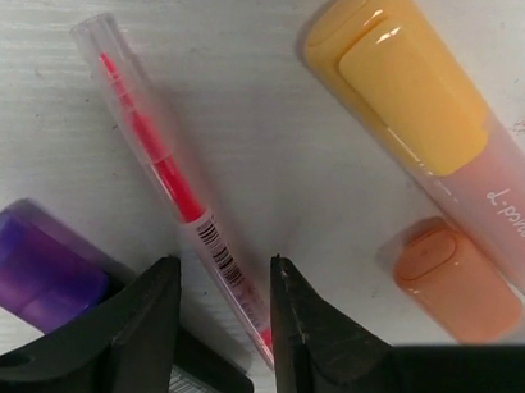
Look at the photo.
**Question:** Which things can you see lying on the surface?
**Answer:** pens and markers or highlighters

**Question:** Determine whether the purple-black highlighter seen at <35, 270> is within 3 centimetres of the end-effector fingertips.
**Answer:** No.

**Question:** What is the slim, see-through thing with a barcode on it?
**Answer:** a pen with red or pink ink

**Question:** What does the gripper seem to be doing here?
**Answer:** reaching to pick up a pen

**Question:** Current distance from fingertips to the thin pink pen seen at <168, 173> (cm)?
**Answer:** Close to 3.7 centimetres.

